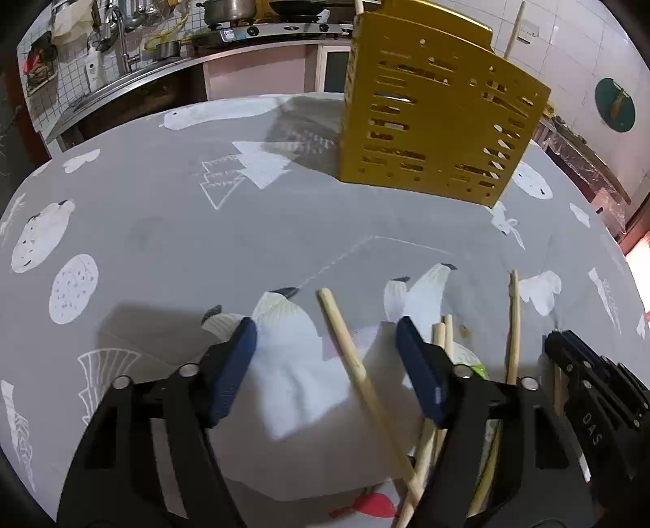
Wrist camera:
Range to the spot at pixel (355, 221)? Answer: 0.166 m.
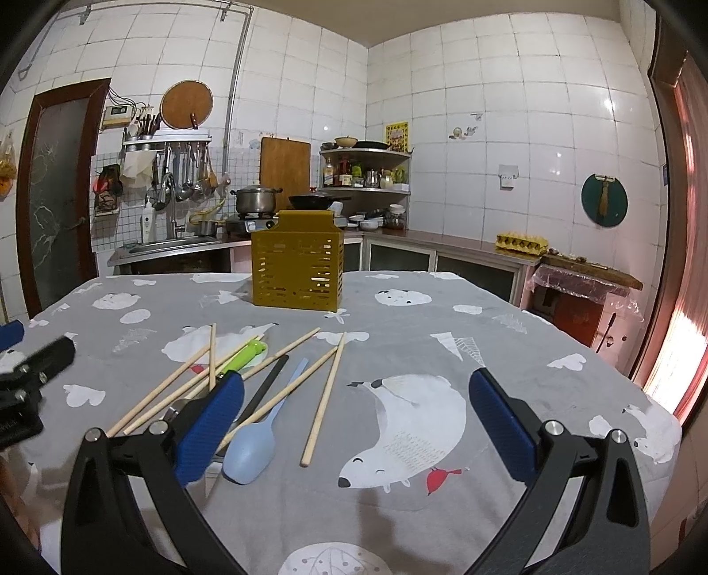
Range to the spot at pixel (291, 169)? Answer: 1.907 m.
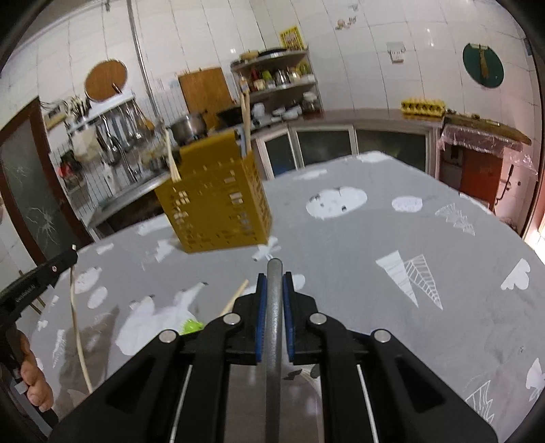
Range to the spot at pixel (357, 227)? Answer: 0.292 m.
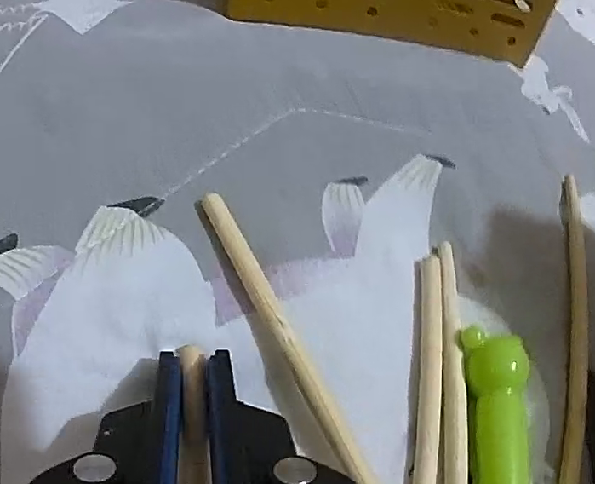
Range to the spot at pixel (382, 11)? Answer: 0.210 m.
